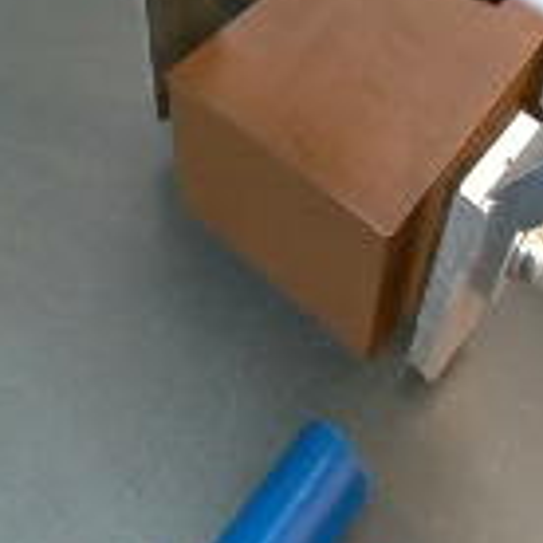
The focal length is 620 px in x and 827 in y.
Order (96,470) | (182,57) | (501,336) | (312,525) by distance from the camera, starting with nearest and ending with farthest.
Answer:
(312,525), (96,470), (501,336), (182,57)

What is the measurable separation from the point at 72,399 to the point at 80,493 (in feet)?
0.057

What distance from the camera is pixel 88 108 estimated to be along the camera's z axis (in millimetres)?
183

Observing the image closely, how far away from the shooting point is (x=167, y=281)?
149 millimetres

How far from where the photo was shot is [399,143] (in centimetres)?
13.0

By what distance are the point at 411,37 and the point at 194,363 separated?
0.078 m

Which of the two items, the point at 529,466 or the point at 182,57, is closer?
the point at 529,466

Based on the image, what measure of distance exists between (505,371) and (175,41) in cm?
10.8

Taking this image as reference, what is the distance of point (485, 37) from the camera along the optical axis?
0.498 feet

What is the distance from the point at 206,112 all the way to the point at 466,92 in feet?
0.190

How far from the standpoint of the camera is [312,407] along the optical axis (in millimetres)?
132

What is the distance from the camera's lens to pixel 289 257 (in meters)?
0.141

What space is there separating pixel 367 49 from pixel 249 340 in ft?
0.191

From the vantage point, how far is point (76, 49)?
199 mm

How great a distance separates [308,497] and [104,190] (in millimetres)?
93

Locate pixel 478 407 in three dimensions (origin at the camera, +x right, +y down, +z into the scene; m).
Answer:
(0.045, 0.022, 0.133)

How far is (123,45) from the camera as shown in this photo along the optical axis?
201 mm

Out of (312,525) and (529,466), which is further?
(529,466)

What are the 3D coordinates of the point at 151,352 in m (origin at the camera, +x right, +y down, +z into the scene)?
(-0.027, 0.014, 0.138)

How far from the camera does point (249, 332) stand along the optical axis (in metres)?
0.142

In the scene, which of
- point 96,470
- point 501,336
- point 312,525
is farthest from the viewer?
point 501,336

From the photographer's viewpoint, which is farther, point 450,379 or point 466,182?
point 450,379

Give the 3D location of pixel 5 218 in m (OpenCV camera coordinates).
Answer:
(-0.069, -0.010, 0.158)
